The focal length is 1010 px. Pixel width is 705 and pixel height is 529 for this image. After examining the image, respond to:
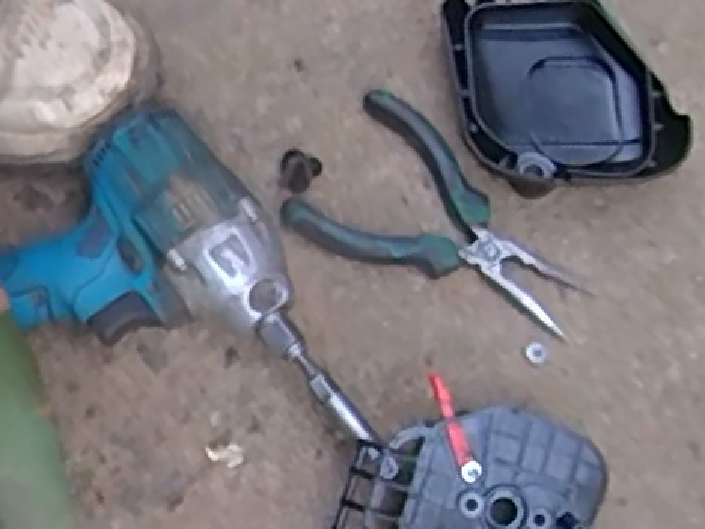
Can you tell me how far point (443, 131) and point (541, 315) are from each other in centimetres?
10.9

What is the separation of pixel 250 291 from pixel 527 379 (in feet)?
0.468

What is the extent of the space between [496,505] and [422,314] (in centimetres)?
10.3

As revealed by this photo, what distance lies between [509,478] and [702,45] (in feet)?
0.874

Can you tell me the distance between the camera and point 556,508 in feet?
1.496

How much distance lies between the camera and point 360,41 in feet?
1.833

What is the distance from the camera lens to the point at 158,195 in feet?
1.540

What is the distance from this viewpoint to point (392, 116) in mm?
531

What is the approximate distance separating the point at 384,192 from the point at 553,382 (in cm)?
12.9

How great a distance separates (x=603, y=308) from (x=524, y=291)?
0.040 metres

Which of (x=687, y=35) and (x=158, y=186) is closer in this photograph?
(x=158, y=186)

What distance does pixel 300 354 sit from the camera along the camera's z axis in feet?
1.548

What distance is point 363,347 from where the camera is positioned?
0.505 metres

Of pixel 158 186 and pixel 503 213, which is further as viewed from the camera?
pixel 503 213

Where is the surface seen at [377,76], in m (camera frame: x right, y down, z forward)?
(0.014, -0.104, 0.549)

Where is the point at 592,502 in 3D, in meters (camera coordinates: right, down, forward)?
(0.106, 0.104, 0.460)

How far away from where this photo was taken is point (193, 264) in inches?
18.15

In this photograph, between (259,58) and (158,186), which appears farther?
(259,58)

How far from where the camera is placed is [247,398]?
19.62 inches

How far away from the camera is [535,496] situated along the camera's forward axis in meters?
0.455

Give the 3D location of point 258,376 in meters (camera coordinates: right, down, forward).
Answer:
(-0.046, 0.054, 0.500)
